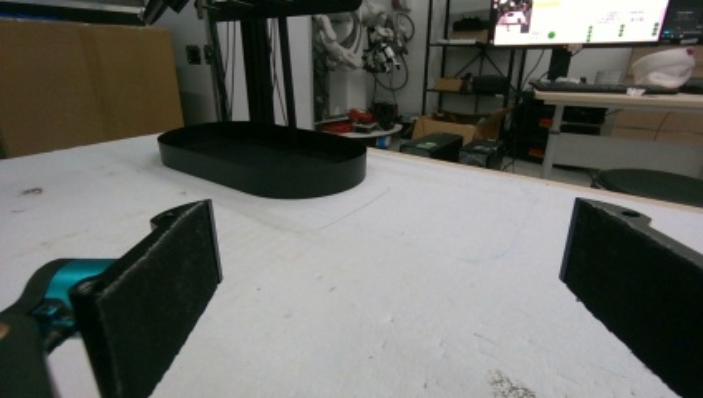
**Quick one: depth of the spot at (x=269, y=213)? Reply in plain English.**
About 31.8cm from the camera.

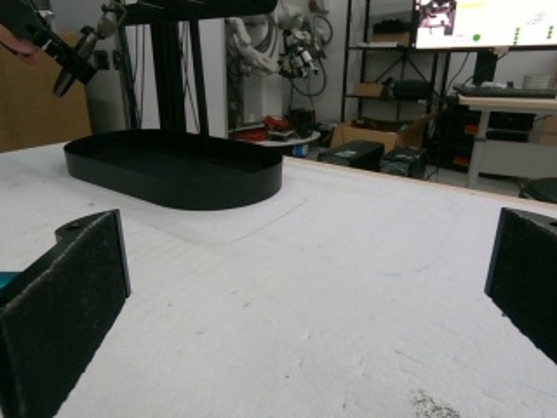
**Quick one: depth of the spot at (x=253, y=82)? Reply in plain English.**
About 314.6cm from the camera.

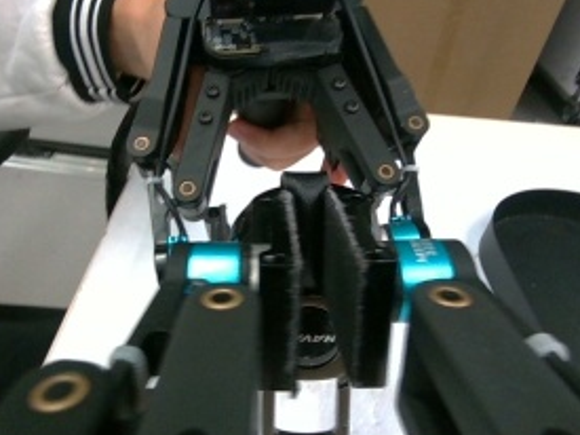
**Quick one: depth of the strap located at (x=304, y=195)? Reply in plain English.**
About 12.2cm from the camera.

